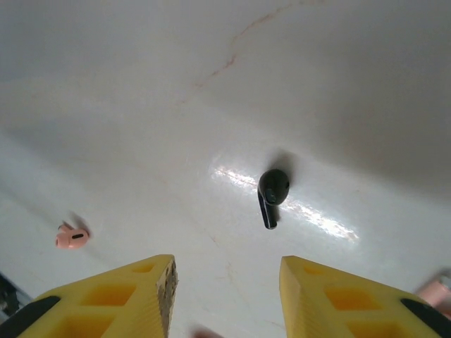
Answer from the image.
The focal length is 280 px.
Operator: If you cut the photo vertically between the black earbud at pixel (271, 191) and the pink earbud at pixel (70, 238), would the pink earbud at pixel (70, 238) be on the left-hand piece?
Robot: yes
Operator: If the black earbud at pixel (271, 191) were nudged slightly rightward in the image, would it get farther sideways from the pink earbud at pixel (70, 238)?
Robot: yes
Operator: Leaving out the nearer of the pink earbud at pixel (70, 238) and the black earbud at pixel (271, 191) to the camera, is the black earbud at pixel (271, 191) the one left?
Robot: no
